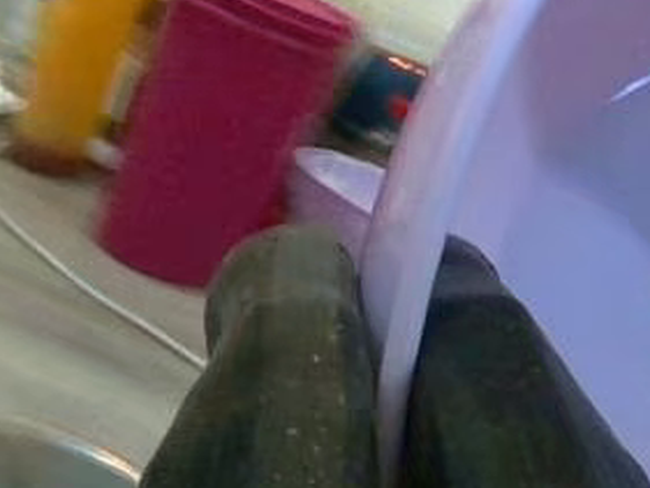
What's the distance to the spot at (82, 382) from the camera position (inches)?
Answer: ~14.4 inches
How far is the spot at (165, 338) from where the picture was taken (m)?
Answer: ~0.432 metres
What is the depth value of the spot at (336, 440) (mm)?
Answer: ~61 millimetres
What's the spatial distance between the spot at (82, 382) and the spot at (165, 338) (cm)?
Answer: ~7.0 centimetres
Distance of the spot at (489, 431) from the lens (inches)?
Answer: ~2.5 inches
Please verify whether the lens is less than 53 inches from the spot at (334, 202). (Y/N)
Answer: Y
